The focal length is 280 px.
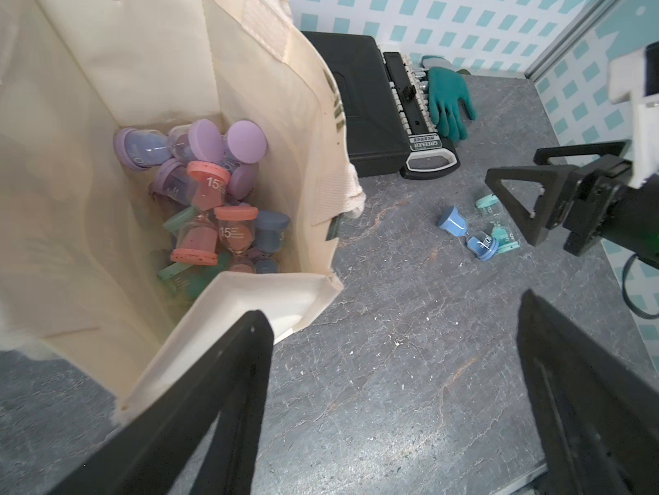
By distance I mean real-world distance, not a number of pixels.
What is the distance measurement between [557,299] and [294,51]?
62.2 centimetres

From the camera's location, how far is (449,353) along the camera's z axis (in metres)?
0.460

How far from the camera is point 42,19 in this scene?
0.191m

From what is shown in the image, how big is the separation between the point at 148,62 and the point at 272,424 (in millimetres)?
373

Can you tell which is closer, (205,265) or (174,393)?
(174,393)

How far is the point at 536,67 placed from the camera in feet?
2.187

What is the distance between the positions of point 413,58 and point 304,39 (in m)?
0.527

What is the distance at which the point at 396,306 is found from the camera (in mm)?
465

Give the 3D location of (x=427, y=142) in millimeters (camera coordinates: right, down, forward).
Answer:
(184, -182, 491)

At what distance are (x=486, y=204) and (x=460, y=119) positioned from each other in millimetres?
194

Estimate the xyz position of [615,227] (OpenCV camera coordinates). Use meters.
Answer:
(0.242, -0.016, 0.209)

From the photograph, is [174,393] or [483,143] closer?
[174,393]

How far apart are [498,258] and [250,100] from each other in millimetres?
513

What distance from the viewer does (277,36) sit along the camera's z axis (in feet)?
0.627

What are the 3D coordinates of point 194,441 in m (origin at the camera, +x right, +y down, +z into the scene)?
(-0.030, 0.040, 0.067)

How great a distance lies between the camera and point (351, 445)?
1.214ft

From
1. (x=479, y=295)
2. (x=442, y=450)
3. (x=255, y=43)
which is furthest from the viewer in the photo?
(x=479, y=295)

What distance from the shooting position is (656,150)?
0.176m

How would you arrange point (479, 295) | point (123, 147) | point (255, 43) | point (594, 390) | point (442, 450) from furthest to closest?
point (479, 295) > point (442, 450) > point (123, 147) > point (255, 43) > point (594, 390)

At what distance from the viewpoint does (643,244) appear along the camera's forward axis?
0.197 meters

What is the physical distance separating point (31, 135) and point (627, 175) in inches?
16.64

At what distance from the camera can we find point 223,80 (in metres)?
0.265

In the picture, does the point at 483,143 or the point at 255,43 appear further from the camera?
the point at 483,143
